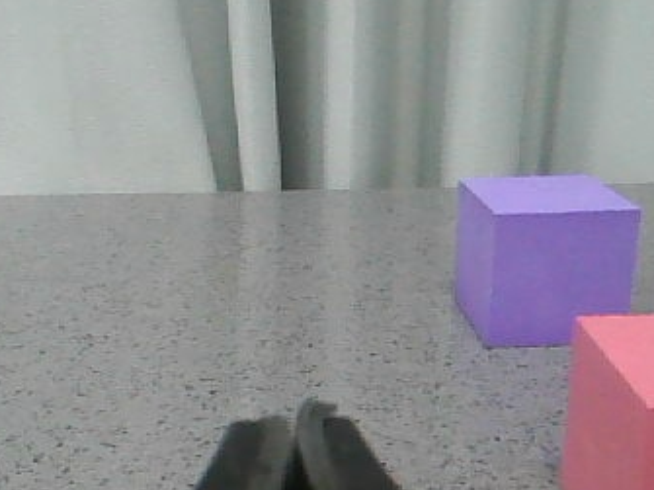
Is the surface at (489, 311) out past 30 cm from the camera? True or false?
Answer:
true
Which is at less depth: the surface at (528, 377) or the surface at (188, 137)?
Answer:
the surface at (528, 377)
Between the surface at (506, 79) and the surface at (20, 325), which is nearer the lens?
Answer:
the surface at (20, 325)
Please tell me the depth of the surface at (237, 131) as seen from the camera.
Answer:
approx. 66.5 cm
